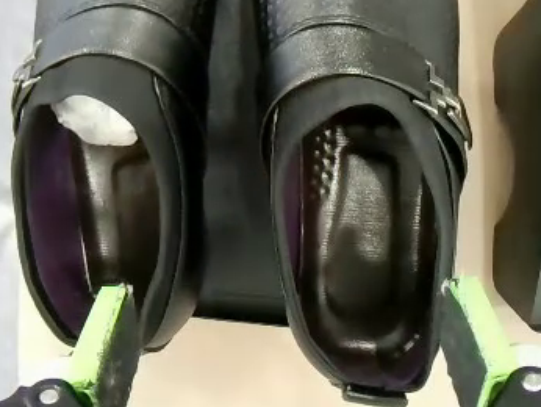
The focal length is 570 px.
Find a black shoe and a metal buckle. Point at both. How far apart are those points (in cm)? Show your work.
Black shoe: at (107, 196), depth ≈ 25.6 cm
Metal buckle: at (444, 104), depth ≈ 19.4 cm
Difference across the image ≈ 14.4 cm
Depth difference = 25.6 - 19.4 = 6.2 cm
Distance = sqrt(difference across the image^2 + depth difference^2) = sqrt(14.4^2 + 6.2^2) = 15.7 cm
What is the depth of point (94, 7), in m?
0.200
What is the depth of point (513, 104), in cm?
32.9
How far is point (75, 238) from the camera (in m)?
0.248
